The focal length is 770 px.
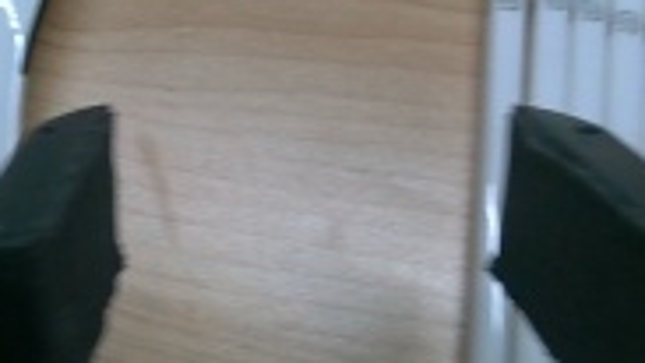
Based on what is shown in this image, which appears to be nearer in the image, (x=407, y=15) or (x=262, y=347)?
(x=262, y=347)

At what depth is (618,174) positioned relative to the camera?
0.083 metres

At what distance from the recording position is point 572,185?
84 mm

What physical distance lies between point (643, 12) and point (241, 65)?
0.083 meters

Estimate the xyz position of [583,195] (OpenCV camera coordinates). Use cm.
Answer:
(2.7, 0.1, 8.2)

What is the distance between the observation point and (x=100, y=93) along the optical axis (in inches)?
6.02

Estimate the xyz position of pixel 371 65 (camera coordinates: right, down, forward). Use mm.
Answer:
(10, -24, 160)

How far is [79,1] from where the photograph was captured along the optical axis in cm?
16.0

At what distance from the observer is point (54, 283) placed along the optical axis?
2.69 inches

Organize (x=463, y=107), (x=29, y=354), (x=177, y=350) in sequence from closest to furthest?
1. (x=29, y=354)
2. (x=177, y=350)
3. (x=463, y=107)

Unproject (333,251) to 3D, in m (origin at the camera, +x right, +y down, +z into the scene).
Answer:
(0.002, 0.013, 0.146)

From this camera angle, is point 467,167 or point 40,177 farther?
point 467,167

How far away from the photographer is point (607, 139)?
0.092 m

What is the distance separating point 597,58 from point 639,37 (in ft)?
0.035

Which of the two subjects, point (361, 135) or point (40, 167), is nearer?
point (40, 167)

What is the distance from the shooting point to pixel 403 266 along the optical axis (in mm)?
146

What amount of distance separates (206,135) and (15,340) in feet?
0.288

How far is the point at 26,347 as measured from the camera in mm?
68

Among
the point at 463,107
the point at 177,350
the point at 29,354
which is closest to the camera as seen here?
the point at 29,354

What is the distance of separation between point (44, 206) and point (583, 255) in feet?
0.180

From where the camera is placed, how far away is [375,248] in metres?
0.147

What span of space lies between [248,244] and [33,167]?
0.069m
